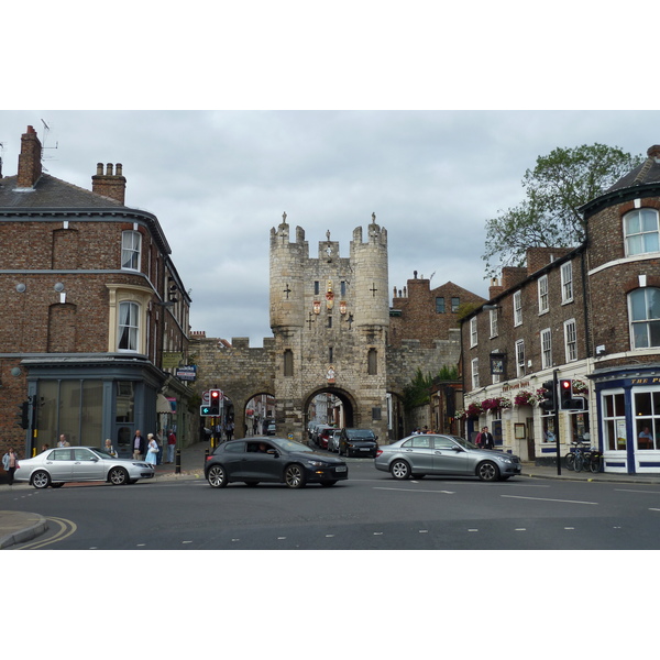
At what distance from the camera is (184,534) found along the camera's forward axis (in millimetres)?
11594

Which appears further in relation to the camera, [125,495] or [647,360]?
[647,360]

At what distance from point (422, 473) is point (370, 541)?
12.0m

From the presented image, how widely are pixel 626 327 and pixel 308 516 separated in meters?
16.3

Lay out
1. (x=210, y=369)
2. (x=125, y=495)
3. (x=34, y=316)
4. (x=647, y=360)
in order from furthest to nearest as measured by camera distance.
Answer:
(x=210, y=369) > (x=34, y=316) > (x=647, y=360) > (x=125, y=495)

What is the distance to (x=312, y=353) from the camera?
192ft

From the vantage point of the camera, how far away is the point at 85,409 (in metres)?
30.9

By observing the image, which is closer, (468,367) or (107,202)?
(107,202)

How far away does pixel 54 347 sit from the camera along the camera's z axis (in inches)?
1246

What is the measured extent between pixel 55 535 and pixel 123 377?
19238 millimetres

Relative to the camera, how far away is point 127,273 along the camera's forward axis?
1268 inches

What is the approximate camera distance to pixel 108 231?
32312 mm

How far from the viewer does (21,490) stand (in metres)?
24.2

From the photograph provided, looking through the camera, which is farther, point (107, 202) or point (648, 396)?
point (107, 202)

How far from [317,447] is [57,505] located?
38.9 metres

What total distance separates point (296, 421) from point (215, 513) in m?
43.1

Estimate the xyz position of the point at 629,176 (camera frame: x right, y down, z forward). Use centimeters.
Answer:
(1060, -543, 2698)

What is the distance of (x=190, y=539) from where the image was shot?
36.1 feet

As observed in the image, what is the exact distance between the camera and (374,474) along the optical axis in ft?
85.1

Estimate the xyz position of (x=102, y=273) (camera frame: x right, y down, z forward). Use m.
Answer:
(-9.53, -2.38, 31.98)

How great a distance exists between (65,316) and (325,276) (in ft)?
97.4

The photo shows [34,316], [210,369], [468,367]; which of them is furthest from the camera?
[210,369]

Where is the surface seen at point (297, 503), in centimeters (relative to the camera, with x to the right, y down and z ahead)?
(-66, 350, 1543)
